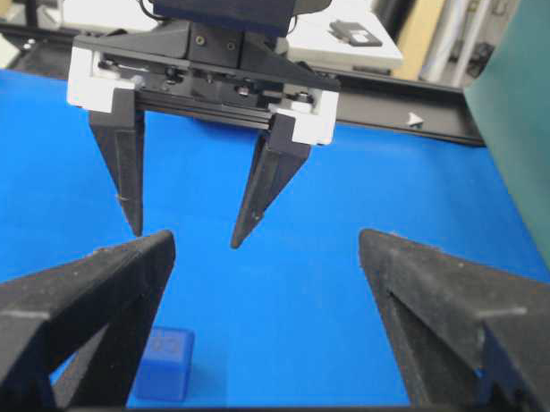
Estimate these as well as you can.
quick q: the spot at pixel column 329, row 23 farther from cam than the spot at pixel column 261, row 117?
yes
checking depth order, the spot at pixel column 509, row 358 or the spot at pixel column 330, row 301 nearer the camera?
the spot at pixel column 509, row 358
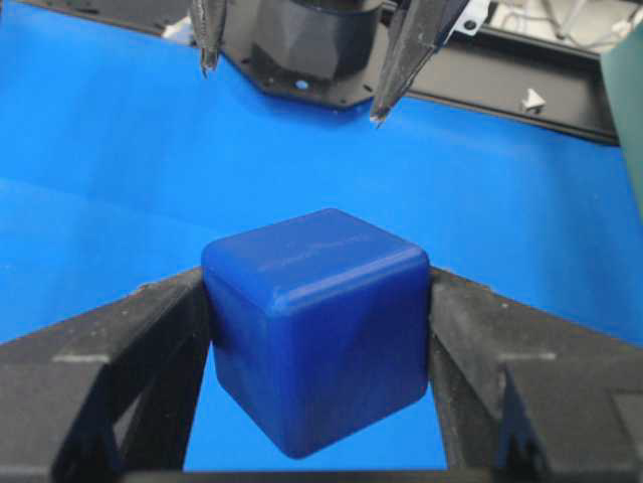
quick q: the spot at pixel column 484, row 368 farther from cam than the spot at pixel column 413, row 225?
no
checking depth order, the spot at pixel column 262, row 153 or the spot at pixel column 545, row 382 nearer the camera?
the spot at pixel column 545, row 382
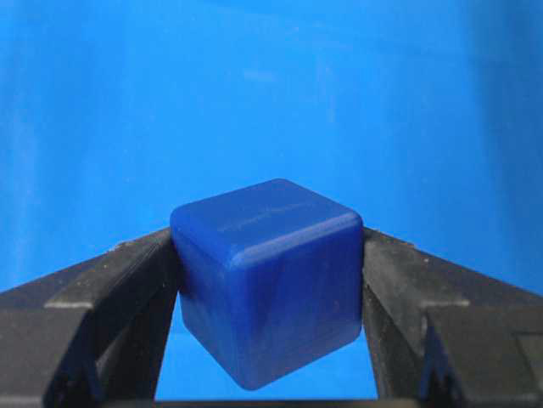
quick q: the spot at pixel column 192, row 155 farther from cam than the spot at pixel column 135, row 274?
yes
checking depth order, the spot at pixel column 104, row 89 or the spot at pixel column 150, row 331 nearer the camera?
the spot at pixel column 150, row 331
